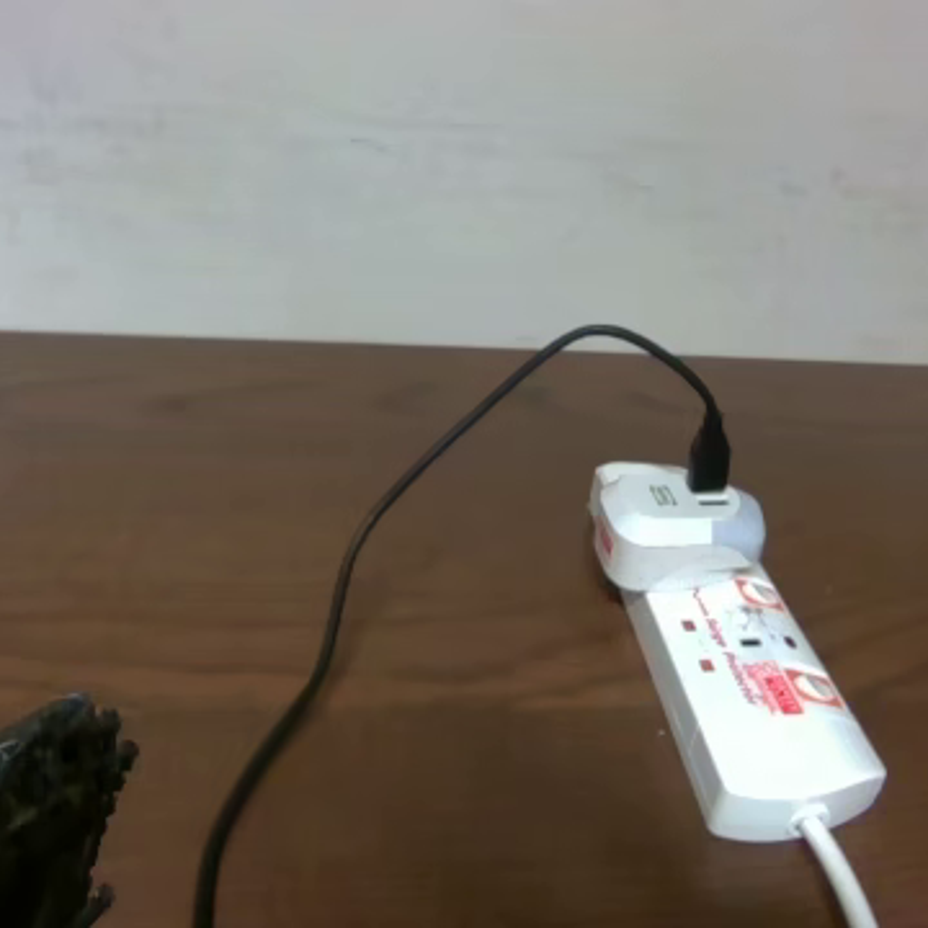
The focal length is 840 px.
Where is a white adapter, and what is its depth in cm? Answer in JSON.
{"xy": [782, 761], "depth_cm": 28.2}
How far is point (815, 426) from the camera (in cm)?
56.9
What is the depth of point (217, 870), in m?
0.258
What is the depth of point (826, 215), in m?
0.609
